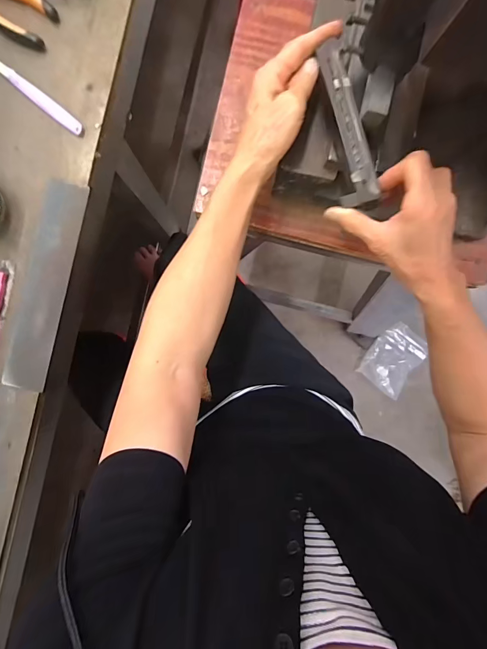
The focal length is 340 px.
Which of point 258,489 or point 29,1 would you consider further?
point 29,1

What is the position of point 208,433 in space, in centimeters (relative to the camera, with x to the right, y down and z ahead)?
(-4.6, 14.3, 44.6)

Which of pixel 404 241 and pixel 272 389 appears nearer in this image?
pixel 404 241

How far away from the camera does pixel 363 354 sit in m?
1.111

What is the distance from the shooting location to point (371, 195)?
1.057 ft

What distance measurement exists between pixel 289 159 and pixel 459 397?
31.0 centimetres

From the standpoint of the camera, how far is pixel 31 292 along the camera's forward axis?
0.399 meters

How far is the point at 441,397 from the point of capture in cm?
38.2

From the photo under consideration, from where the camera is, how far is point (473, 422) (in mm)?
354

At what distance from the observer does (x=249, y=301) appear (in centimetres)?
54.9

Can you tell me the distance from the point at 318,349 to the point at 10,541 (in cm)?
89.5

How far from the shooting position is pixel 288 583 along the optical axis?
0.620 ft

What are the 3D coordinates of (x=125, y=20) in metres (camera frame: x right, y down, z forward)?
(-0.137, -0.352, 0.392)

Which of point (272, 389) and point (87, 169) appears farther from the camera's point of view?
point (272, 389)

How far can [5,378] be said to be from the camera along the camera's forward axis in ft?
1.312

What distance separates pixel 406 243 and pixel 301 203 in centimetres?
17.5

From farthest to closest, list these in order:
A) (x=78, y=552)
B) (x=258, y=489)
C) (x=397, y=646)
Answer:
(x=258, y=489), (x=78, y=552), (x=397, y=646)

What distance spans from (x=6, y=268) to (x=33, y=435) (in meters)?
0.205

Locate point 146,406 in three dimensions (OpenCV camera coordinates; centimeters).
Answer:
(-8.5, 7.2, 29.8)

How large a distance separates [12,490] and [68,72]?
0.499 meters

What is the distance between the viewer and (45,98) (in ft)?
1.283

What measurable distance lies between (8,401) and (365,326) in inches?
38.56

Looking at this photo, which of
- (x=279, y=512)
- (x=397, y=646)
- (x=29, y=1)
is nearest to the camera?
(x=397, y=646)
